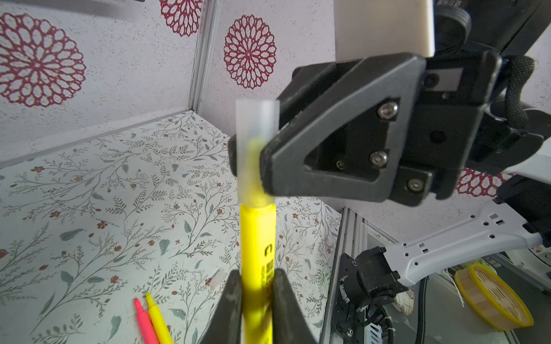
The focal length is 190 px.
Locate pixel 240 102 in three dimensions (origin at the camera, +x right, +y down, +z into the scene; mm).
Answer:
(-7, -22, 67)

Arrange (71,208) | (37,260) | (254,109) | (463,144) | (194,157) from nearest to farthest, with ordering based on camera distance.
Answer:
(254,109) < (463,144) < (37,260) < (71,208) < (194,157)

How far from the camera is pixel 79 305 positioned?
0.295 metres

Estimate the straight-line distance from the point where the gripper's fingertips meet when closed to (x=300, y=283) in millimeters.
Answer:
421

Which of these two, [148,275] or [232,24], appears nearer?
[148,275]

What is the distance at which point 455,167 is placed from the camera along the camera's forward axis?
91 millimetres

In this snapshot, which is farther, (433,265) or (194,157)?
(194,157)

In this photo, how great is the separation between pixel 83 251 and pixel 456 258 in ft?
2.101

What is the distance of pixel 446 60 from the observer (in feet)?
0.293

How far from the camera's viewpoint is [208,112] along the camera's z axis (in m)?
0.855

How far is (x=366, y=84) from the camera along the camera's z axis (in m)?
0.076

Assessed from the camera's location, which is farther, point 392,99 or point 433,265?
point 433,265

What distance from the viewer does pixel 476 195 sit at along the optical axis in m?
0.546

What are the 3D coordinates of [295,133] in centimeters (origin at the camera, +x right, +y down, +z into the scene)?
(1.2, -1.2, 6.7)

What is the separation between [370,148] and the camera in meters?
0.095

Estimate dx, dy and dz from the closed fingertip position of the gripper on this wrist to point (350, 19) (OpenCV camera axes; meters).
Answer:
(0.051, -0.129, 0.012)

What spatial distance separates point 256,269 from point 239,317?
0.016 metres

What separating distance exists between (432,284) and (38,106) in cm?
115.2

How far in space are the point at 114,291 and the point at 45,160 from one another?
1.114ft

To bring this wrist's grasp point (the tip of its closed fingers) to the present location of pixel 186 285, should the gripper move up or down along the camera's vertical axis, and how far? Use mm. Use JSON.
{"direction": "down", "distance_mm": 155}

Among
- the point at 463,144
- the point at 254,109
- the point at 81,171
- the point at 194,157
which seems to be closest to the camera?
the point at 254,109

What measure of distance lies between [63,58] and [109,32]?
0.383ft

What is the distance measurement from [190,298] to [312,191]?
378 millimetres

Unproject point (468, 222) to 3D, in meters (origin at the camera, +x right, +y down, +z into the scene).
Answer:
(0.346, 0.080, 0.318)

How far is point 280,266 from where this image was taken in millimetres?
464

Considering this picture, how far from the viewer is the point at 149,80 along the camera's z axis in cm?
62.9

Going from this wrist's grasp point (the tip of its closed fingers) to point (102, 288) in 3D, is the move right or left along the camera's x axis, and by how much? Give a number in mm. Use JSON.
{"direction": "left", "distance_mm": 258}
